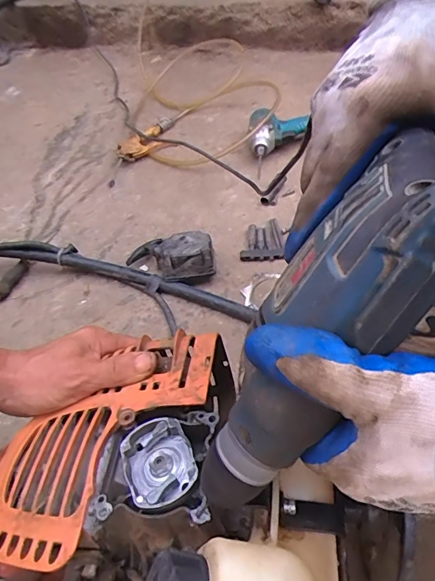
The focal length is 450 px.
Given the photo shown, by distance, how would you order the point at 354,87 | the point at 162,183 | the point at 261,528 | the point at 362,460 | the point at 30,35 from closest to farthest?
1. the point at 362,460
2. the point at 354,87
3. the point at 261,528
4. the point at 162,183
5. the point at 30,35

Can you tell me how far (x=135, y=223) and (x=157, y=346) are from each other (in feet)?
1.579

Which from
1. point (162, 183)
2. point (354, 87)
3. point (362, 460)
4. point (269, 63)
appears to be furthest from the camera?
point (269, 63)

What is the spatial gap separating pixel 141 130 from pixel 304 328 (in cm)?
92.7

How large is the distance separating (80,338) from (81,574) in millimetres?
176

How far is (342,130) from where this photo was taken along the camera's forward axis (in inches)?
9.08

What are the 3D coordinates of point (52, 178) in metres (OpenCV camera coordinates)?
(-0.363, -0.247, 0.985)

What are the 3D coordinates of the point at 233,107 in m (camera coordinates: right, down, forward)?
(0.039, -0.434, 1.063)

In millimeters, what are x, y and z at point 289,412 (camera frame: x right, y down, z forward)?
(35, 59, 216)

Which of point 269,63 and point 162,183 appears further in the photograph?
point 269,63

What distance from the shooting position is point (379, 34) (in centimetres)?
24.1

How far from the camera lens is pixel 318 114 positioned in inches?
9.70

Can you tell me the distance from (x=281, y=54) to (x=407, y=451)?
1224 mm

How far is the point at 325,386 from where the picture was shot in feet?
0.624

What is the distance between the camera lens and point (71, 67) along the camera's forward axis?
53.46 inches

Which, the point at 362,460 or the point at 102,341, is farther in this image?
the point at 102,341

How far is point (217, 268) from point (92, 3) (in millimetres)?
1153

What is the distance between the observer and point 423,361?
0.627 ft

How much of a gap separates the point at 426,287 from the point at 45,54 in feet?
5.356

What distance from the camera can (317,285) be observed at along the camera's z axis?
210 mm

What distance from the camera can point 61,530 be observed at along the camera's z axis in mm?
282

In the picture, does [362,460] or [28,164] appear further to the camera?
[28,164]

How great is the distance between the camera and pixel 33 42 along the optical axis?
1.524 m
